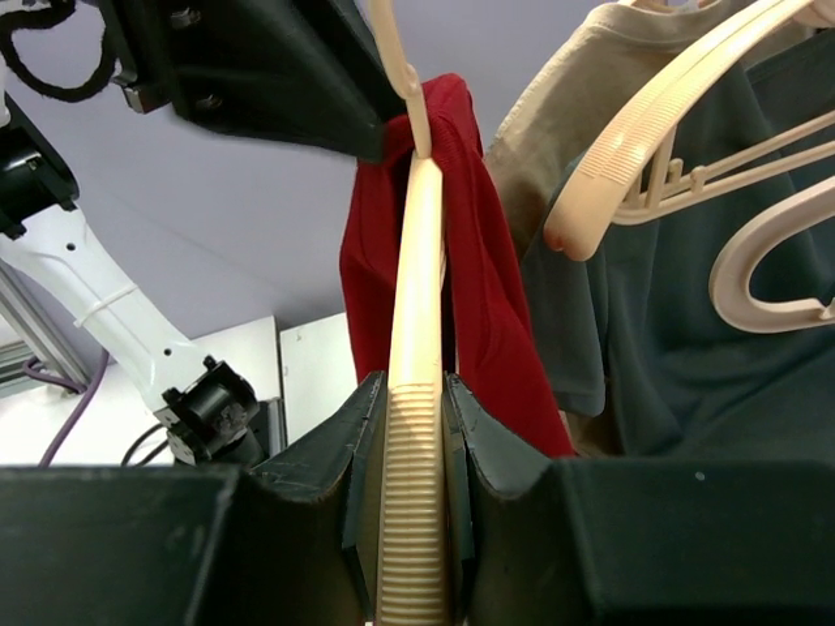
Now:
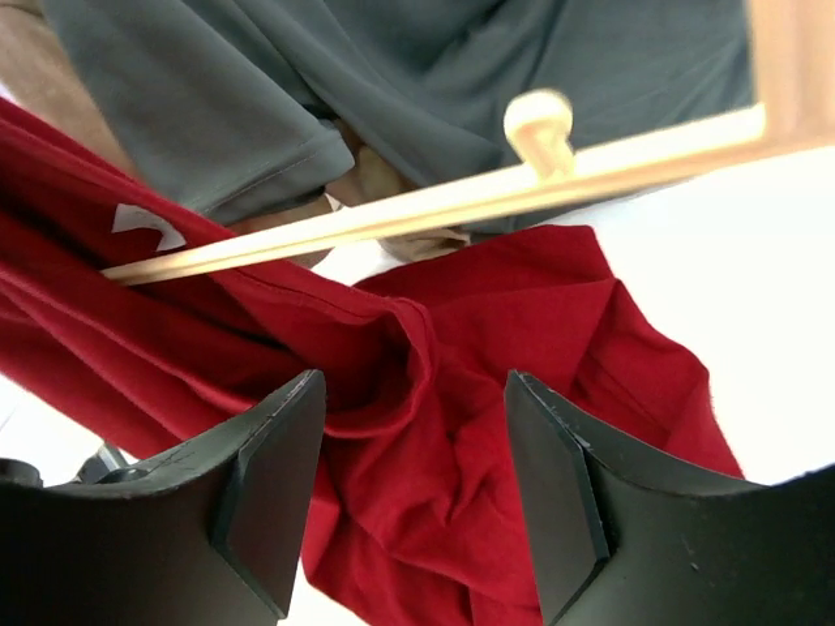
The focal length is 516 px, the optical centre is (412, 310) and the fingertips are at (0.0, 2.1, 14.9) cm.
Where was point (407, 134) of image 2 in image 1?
[636, 404]
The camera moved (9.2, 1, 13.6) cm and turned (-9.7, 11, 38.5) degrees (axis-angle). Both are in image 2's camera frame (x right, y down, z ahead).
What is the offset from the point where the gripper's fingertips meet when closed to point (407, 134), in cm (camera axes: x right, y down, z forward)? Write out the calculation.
In image 1: (636, 404)
Lens distortion: small
Without the rotation = (636, 404) rotated by (9.7, -11, -38.5) degrees = (515, 200)
Shift in x = 515 - 407 = 108 px
Pixels from centre = 515 - 412 = 103 px
Depth = (focal length * move right - pixels from centre * move ahead) / shift = (516 * 9.2 - 103 * 13.6) / 108 = (4747.2 - 1400.8) / 108 = 3346.4 / 108 = 31.0 cm
Right of the camera = (x - centre x) * depth / focal length = (407 - 412) * 31.0 / 516 = -0.3 cm
Down from the camera = (y - centre y) * depth / focal length = (134 - 310) * 31.0 / 516 = -10.6 cm
Offset = (right, down, depth) - fingertips = (-0.3, -10.6, 31.0) - (0.0, 2.1, 14.9) = (-0.3, -12.7, 16.1) cm
Would closing now pinch that exact spot? no
